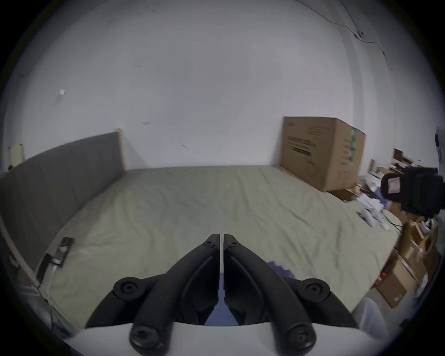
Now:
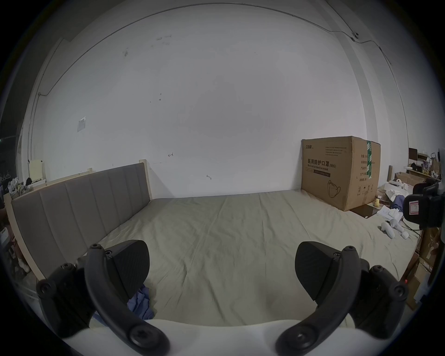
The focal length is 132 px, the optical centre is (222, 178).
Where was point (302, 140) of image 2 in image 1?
[284, 117]
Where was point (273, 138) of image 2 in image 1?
[254, 111]
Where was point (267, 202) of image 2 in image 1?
[243, 174]
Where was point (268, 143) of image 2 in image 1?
[249, 116]
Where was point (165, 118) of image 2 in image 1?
[144, 85]
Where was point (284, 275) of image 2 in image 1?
[256, 249]
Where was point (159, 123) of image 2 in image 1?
[137, 90]
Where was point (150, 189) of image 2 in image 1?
[124, 159]
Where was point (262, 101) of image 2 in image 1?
[247, 73]
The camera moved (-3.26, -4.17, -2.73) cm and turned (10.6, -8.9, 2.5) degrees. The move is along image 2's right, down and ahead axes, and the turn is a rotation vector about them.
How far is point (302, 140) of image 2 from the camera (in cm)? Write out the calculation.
Match in image 1: (284, 117)
Lens distortion: too large to triangulate
Depth by eye ≈ 111.4 cm
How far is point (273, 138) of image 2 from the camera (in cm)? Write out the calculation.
Match in image 1: (254, 111)
Lens distortion: too large to triangulate
Depth by eye ≈ 111.5 cm
